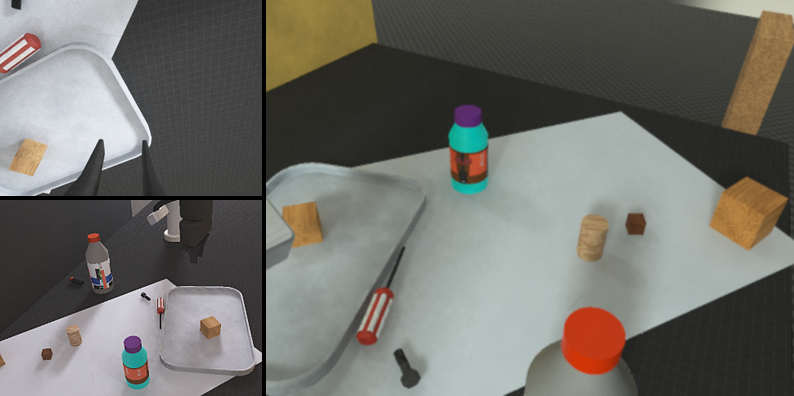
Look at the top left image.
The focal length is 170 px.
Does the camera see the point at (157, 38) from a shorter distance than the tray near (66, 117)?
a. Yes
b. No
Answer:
a.
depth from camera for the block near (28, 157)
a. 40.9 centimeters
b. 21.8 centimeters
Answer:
b.
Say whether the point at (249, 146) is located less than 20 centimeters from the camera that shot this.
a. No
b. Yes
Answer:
a.
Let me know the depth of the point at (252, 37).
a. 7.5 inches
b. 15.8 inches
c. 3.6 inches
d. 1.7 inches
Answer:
a.
